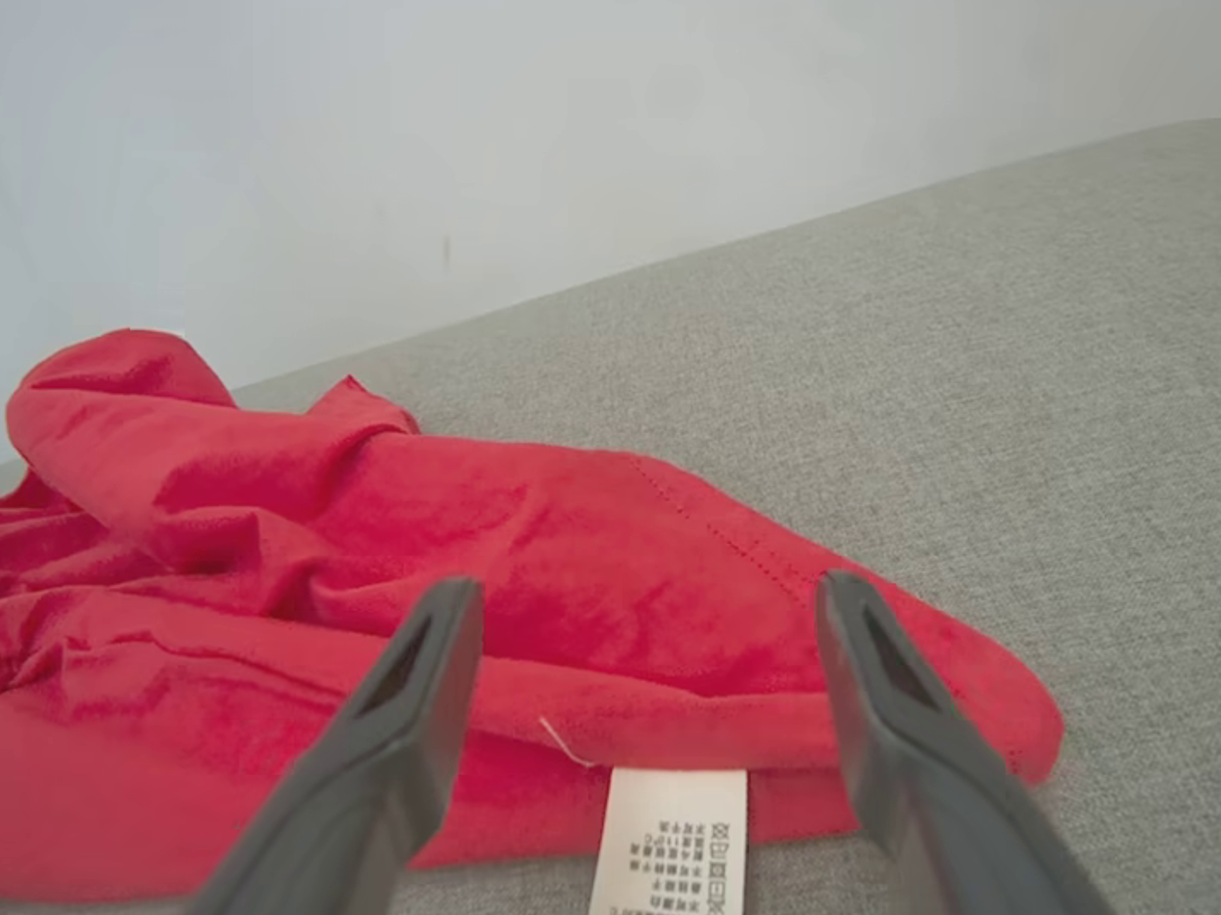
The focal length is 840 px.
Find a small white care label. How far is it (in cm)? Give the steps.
Position in the image: (667, 862)
Opposite edges: (597, 860), (744, 868)
Apparent size = sqrt((744 - 597)**2 + (868 - 860)**2) = 147 px
Actual size ~ 2.7 cm
Depth = focal length * actual size / apparent size = 840 * 2.7 / 147 = 15.4 cm
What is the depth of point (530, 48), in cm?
51.9
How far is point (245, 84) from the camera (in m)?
0.52
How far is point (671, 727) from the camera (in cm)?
16.3
